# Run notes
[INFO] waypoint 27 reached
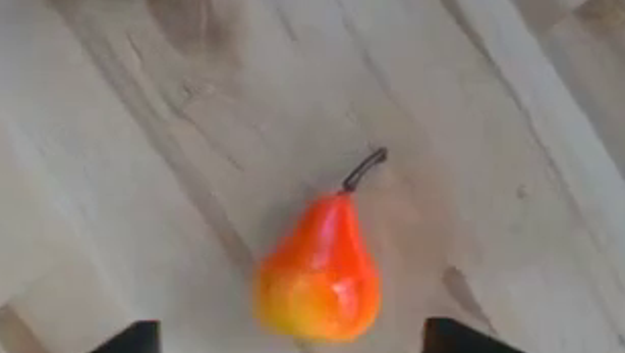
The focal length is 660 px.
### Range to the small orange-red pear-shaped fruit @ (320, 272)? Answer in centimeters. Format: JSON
{"estimate_cm": 16.1}

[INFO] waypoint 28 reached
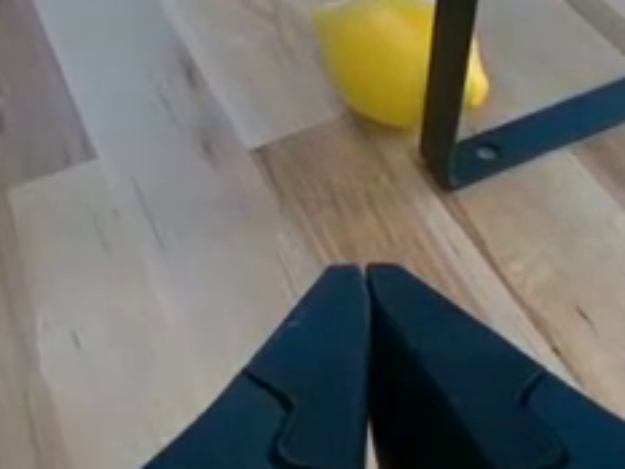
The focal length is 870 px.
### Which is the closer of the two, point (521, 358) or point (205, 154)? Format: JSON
{"estimate": "point (521, 358)"}

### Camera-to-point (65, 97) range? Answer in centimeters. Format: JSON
{"estimate_cm": 29.3}

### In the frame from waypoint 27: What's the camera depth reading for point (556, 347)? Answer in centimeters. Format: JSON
{"estimate_cm": 17.3}

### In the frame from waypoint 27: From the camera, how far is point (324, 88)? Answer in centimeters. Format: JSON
{"estimate_cm": 17.3}

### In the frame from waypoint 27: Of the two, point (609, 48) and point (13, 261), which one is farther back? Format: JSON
{"estimate": "point (13, 261)"}

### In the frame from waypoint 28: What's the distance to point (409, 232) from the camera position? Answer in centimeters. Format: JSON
{"estimate_cm": 25.7}

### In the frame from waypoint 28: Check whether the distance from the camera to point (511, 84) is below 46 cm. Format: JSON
{"estimate": true}

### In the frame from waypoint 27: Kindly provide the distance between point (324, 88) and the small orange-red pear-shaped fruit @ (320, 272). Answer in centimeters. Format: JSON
{"estimate_cm": 4.7}

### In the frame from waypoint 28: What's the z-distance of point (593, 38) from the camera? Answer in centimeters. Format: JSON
{"estimate_cm": 30.6}

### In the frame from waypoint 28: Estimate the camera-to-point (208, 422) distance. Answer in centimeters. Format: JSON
{"estimate_cm": 6.7}

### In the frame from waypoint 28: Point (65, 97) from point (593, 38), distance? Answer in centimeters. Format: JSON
{"estimate_cm": 18.6}

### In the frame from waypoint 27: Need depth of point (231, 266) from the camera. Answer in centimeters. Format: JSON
{"estimate_cm": 18.3}

